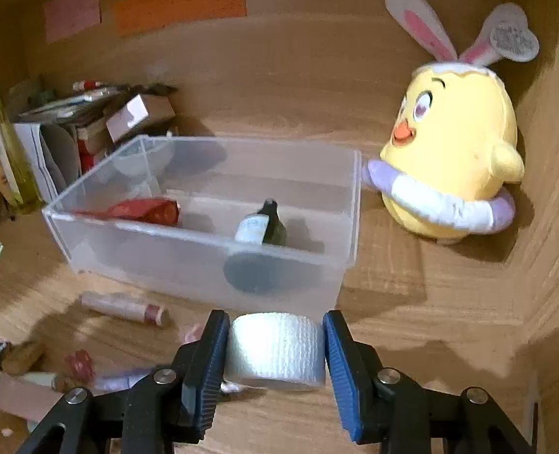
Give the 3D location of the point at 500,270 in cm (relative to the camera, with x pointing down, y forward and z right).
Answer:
(4.0, 24.5, 22.6)

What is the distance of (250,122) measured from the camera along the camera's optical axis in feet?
1.292

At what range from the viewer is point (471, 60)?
0.210 meters

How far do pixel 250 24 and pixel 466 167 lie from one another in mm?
294

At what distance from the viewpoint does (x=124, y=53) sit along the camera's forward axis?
357 mm

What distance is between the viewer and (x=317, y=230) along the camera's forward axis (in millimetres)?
301

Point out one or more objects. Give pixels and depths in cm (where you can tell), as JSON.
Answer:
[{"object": "dark dropper bottle", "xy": [260, 226], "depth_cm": 23.3}, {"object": "yellow chick plush", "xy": [449, 165], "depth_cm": 21.1}, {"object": "bin", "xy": [201, 257], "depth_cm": 18.8}, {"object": "pink tube", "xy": [18, 397]}, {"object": "white bandage roll", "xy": [276, 351], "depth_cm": 9.2}, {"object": "red tube", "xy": [143, 210], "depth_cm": 24.7}]

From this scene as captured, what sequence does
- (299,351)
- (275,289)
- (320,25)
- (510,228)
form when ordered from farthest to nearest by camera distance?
(320,25)
(510,228)
(275,289)
(299,351)

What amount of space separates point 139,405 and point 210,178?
299 millimetres

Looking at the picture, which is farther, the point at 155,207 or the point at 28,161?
the point at 28,161

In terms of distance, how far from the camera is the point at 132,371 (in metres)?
0.159

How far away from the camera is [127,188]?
0.315 m

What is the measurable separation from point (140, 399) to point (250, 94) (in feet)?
1.245

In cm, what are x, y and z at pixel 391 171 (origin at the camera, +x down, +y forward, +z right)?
(-4.7, 23.7, 9.4)

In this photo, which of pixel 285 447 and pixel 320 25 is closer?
pixel 285 447

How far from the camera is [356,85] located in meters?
0.333

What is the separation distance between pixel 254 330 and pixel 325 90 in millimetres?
329

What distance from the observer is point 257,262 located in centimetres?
17.6
